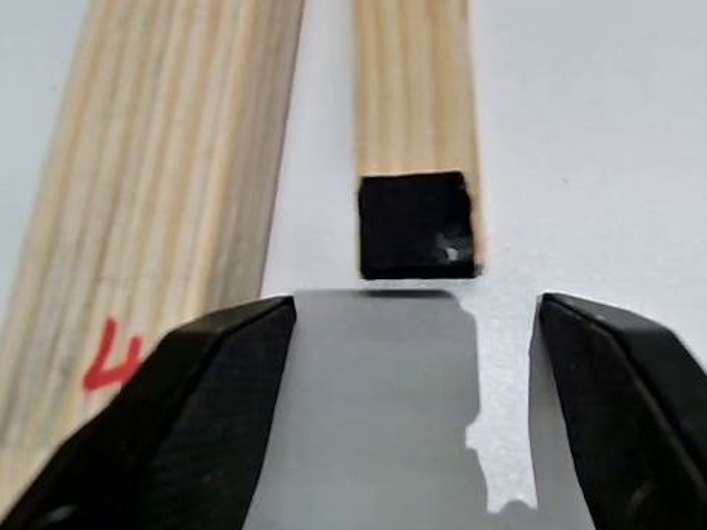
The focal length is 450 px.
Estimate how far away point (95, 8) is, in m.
0.093
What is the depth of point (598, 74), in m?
0.104
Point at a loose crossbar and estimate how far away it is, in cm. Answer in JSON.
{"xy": [413, 74], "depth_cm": 9.3}
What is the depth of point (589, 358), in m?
0.076
